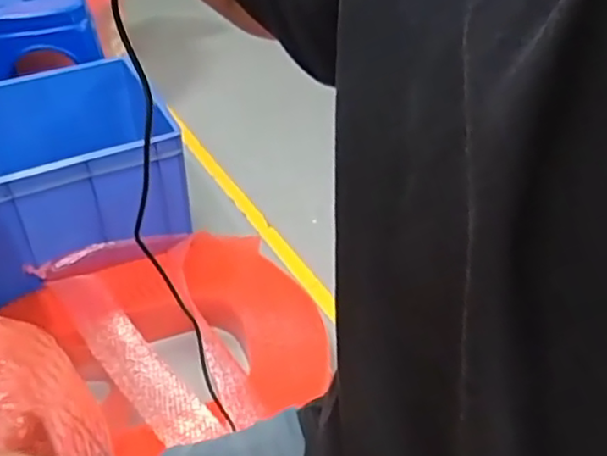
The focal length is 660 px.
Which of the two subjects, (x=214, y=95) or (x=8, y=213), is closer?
(x=8, y=213)

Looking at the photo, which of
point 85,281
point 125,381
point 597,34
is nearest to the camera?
point 597,34

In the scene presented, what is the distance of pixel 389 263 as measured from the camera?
27.6 centimetres

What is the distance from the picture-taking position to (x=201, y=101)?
215.3 centimetres

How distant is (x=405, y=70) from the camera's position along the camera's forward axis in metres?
0.26

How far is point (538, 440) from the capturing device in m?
0.21

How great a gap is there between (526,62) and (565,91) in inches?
0.58

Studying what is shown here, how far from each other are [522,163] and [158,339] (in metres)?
1.20

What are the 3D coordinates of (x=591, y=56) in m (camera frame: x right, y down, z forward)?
(0.083, -0.049, 0.189)

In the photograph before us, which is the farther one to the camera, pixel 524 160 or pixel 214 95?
pixel 214 95

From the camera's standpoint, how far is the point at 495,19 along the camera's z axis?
210 millimetres

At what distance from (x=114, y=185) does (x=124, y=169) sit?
0.04 meters

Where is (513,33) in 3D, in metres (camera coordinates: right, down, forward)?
(0.065, -0.060, 0.204)

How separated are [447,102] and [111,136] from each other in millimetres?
1554

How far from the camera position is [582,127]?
0.626 ft

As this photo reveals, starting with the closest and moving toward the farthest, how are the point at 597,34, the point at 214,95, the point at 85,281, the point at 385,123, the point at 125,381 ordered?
the point at 597,34 → the point at 385,123 → the point at 125,381 → the point at 85,281 → the point at 214,95

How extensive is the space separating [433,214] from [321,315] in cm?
109.0

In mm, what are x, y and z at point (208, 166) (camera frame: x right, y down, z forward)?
(-242, -157, 1677)

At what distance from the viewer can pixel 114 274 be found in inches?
53.02

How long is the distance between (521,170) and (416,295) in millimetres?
76

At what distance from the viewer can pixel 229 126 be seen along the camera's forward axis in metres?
2.11

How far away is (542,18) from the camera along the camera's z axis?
0.20 metres

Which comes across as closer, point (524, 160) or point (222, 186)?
point (524, 160)
